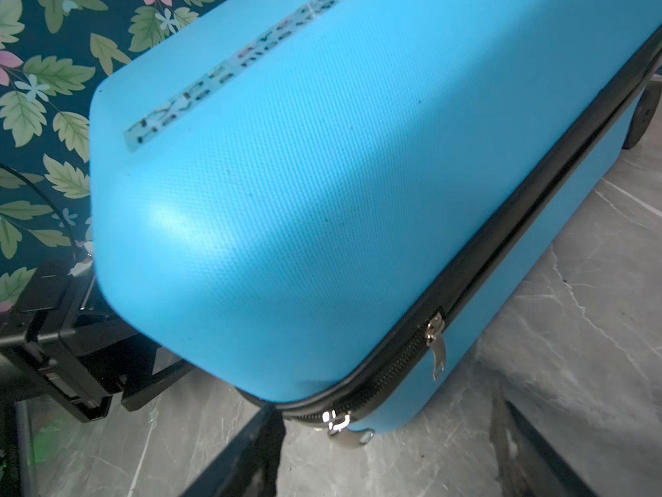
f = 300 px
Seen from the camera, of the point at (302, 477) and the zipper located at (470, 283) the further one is the point at (302, 477).
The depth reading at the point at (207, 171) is 4 inches.
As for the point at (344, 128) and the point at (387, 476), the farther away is the point at (387, 476).
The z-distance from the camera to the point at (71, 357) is 8 inches.
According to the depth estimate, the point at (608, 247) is 8 inches from the camera.
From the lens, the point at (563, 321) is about 8 inches away.
